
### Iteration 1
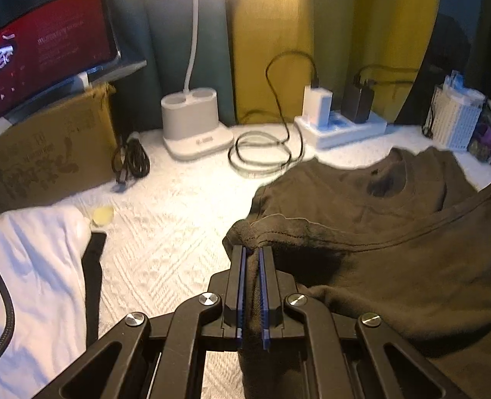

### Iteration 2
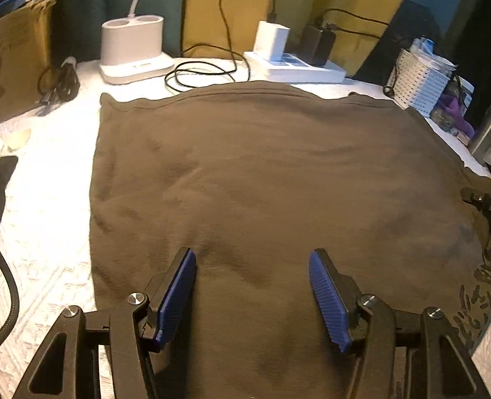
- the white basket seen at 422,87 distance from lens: 33 cm
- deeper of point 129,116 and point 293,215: Point 129,116
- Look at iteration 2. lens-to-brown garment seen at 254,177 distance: 17 cm

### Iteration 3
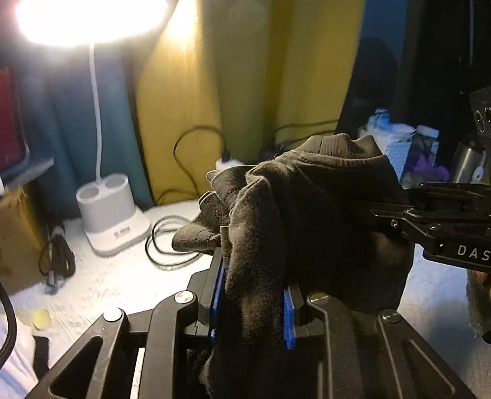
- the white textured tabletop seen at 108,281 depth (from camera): 26 cm
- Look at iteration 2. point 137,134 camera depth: 18 cm

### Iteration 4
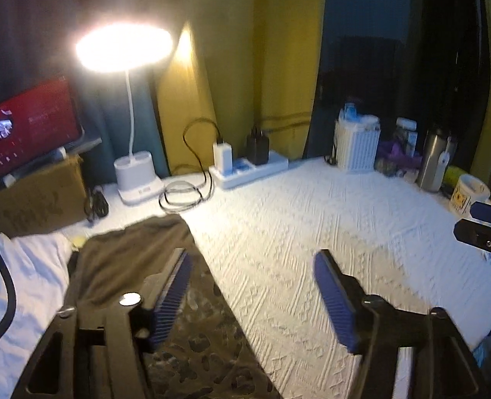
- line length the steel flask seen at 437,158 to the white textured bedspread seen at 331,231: 33 cm
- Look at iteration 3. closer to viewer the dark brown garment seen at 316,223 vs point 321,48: The dark brown garment seen at 316,223
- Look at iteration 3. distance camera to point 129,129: 30 cm
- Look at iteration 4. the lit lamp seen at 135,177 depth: 48 cm
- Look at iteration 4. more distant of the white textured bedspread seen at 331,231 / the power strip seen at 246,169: The power strip
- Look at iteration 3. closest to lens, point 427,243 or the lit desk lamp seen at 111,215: Point 427,243
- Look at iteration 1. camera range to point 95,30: 21 cm
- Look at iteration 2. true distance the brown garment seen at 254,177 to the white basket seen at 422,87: 43 cm
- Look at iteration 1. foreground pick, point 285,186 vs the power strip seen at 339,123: Point 285,186
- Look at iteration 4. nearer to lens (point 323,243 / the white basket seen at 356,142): Point 323,243
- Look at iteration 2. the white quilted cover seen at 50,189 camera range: 14 cm
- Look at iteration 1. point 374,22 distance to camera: 27 cm
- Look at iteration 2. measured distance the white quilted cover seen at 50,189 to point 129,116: 10 cm
